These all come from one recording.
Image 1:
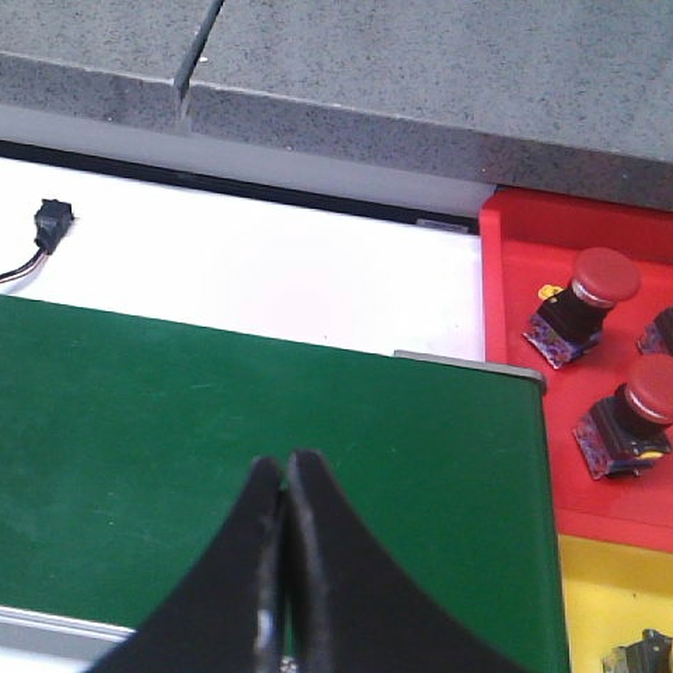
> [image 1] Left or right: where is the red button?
Right.
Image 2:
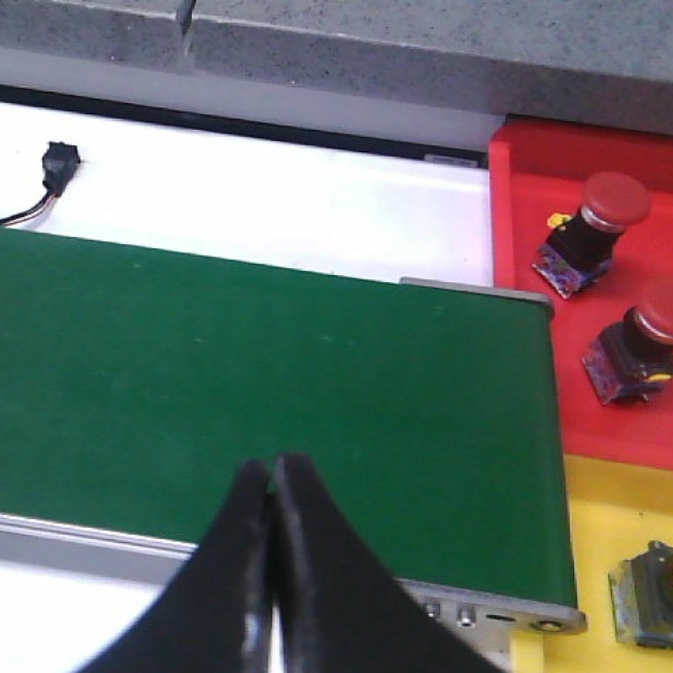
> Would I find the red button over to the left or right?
Right.
